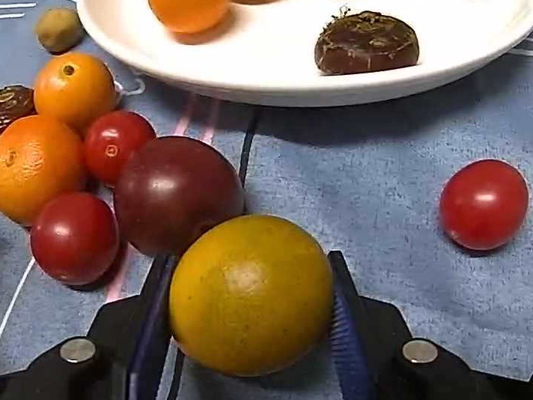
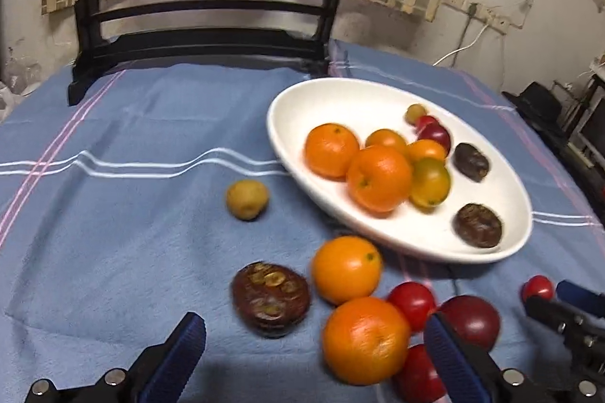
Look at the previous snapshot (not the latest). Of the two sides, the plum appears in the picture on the left.
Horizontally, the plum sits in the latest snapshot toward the right.
